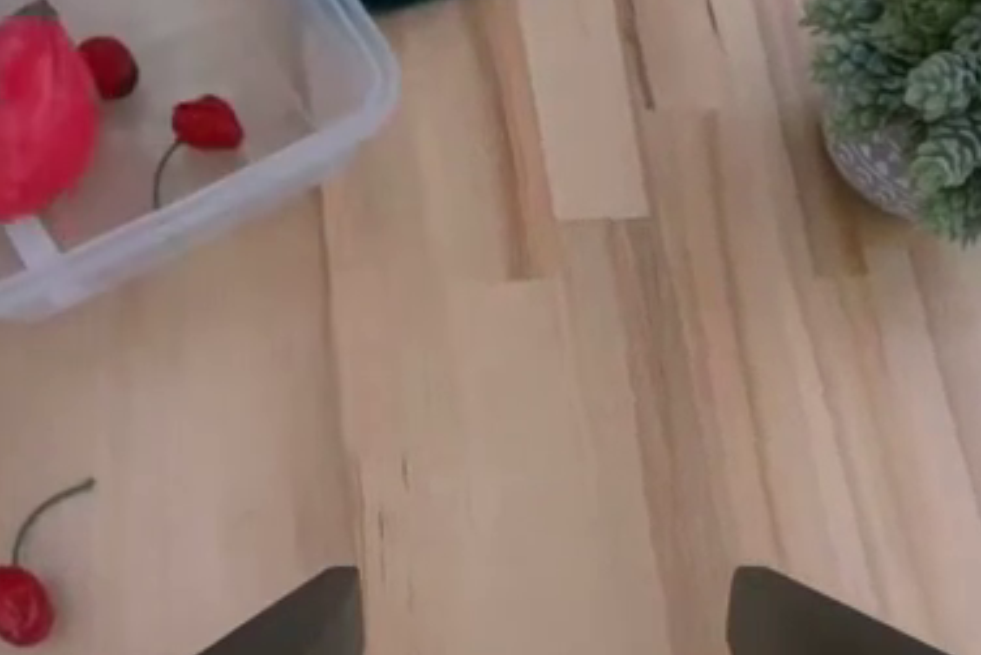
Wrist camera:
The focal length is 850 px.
> How far in front of the end effector tip, along its axis, is the red strawberry-like toy located at (19, 74)?
20.0 cm.
> Sideways adjustment for the red berry located at (105, 53)?
Left 15.0 cm.
> Which way and how far, horizontally and vertically, to line the fingers up with the red strawberry-like toy located at (19, 74)?
Left 15.9 cm; up 7.5 cm.
> Approach-axis distance from fingertips to the red berry located at (105, 53), please.
24.9 cm.
